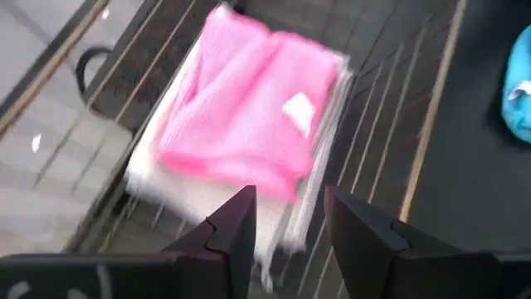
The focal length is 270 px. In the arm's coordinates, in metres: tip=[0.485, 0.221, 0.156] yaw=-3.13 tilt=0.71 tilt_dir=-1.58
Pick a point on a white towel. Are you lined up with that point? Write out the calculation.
White towel: pixel (178, 187)
Going straight down, the gripper lands at: (278, 228)
Error right in the image ≈ -0.089 m
Error up in the image ≈ 0.036 m
Image right, in the arm's axes = (cos(yaw), sin(yaw)) = (cos(-3.13), sin(-3.13)) = (-1.000, -0.012)
Image up, in the arm's axes = (-sin(yaw), cos(yaw)) = (0.012, -1.000)
Move = error right * image right + error up * image up = -0.089 * (-1.000, -0.012) + 0.036 * (0.012, -1.000) = (0.089, -0.035) m
Goal = tip + move = (0.485, 0.221) + (0.089, -0.035) = (0.574, 0.186) m
Length of the move = sqrt(0.089^2 + (-0.035)^2) = 0.096 m
Lined up (within 0.02 m)? 0.096 >= 0.02, so no
